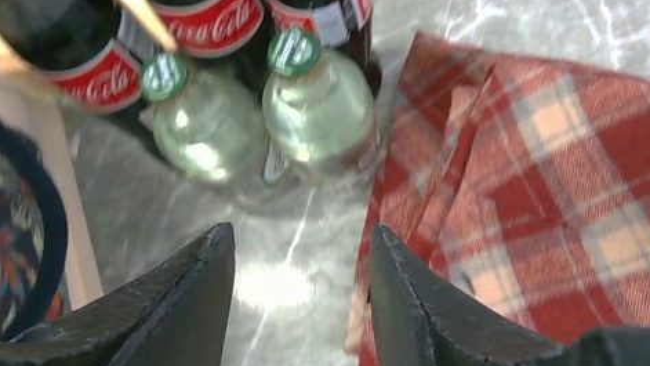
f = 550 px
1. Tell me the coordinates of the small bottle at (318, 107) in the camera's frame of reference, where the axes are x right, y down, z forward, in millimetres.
0, -33, 289
